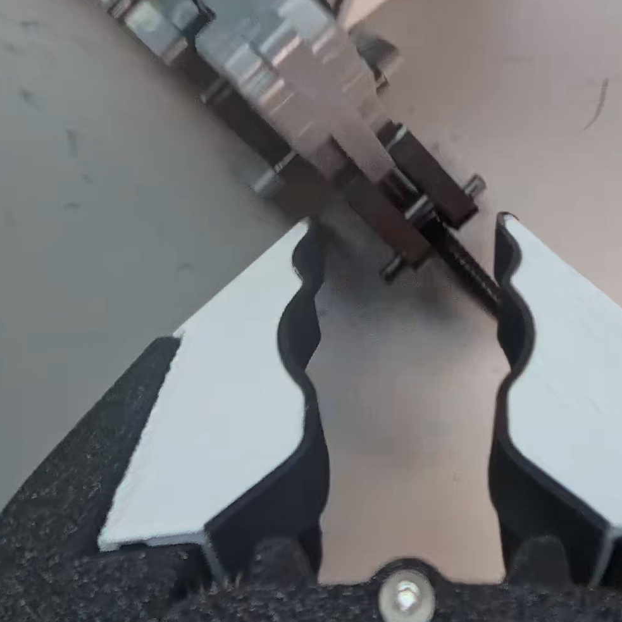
[request] Report the depth value at point (482,307). Round it.
[reply] 0.16 m
[request] I'm wondering how far point (355,422) is from point (398,542). Round it.
[reply] 0.04 m
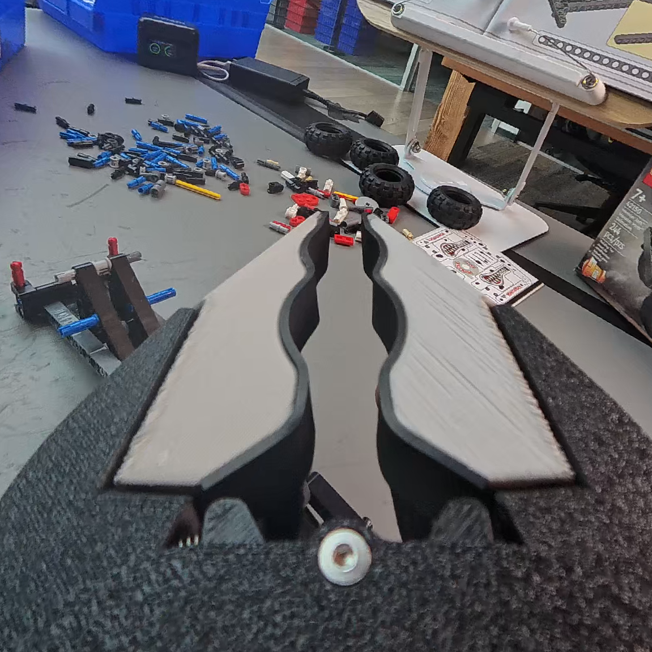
[request] Report the depth value at point (467,52). Round it.
[reply] 0.39 m
[request] I'm wondering how far point (266,263) is from point (139,528). Round it.
[reply] 0.06 m
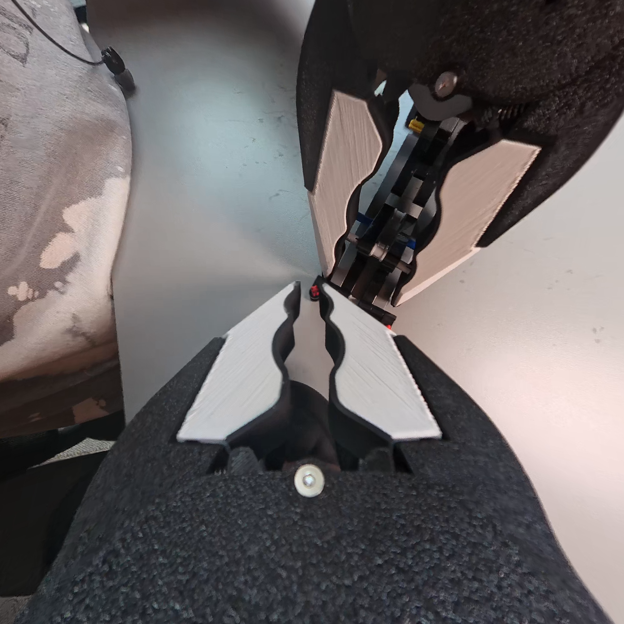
[request] Report the depth value at point (388,167). Round it.
[reply] 0.19 m
[request] I'm wondering how far point (539,494) is from point (363,418). Round it.
[reply] 0.18 m
